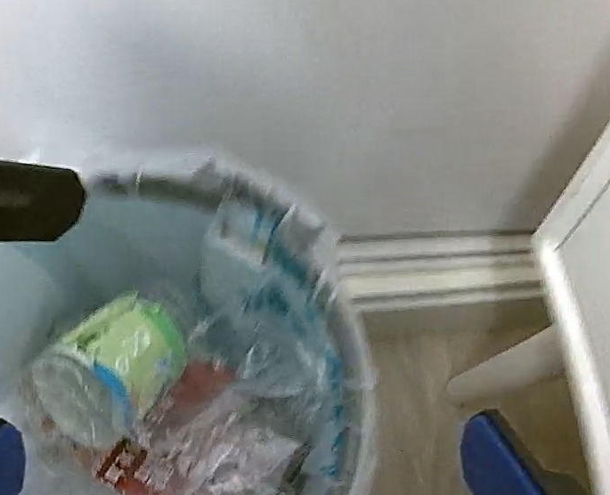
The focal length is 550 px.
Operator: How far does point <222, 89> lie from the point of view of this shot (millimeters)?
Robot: 337
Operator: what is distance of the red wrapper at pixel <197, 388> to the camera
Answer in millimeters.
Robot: 304
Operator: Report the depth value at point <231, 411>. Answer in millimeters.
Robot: 292
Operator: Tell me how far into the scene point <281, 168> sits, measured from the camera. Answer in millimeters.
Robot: 413
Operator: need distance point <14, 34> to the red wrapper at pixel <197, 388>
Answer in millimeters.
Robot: 236
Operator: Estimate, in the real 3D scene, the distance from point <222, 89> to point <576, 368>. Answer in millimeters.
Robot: 278
